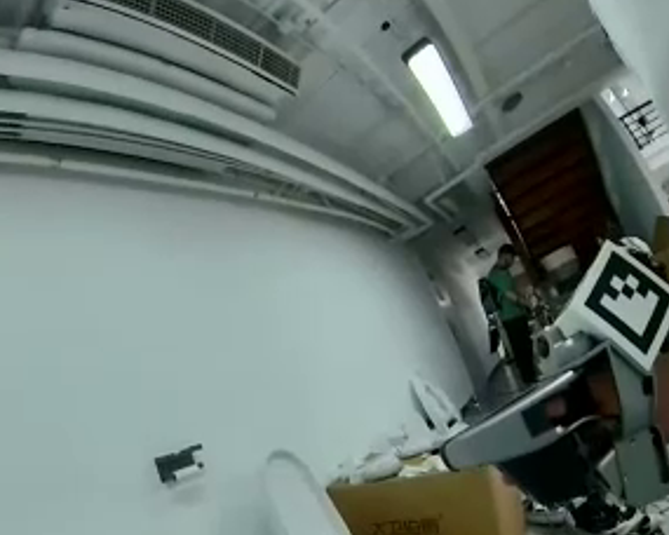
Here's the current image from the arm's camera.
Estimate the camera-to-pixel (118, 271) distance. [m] 1.38m
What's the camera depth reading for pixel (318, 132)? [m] 2.88m
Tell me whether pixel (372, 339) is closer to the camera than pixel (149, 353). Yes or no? No
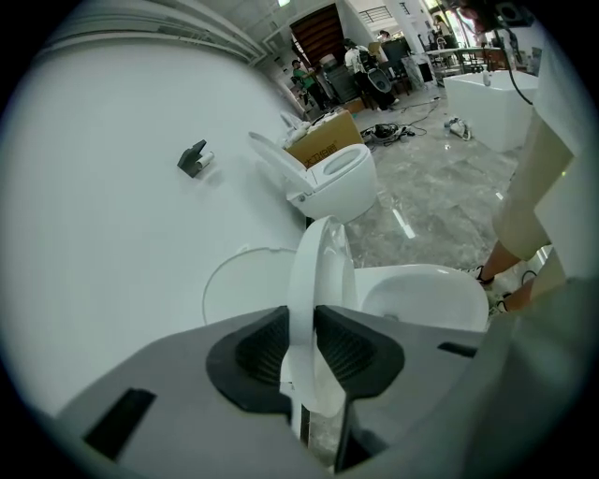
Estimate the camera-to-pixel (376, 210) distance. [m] 1.09m
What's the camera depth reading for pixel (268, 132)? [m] 1.43m
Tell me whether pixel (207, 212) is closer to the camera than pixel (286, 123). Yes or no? Yes
